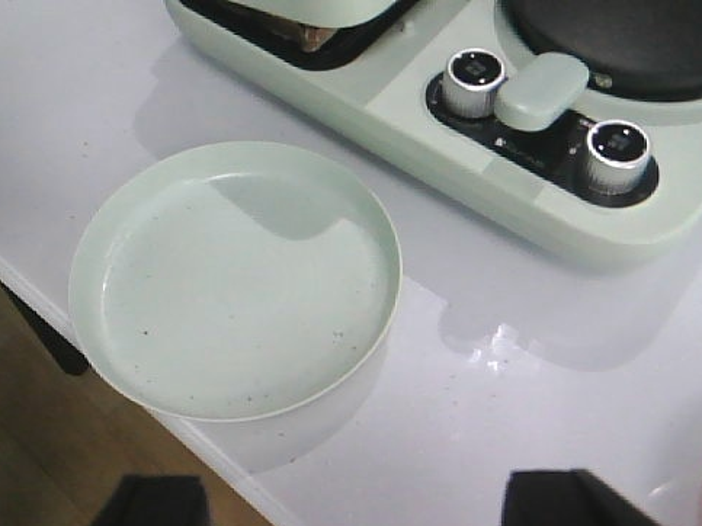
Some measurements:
How wide is the plate at (236,276), so I know how far to open the claw in mm? A rough figure will do. Write numbers in words. one hundred eighty-five millimetres
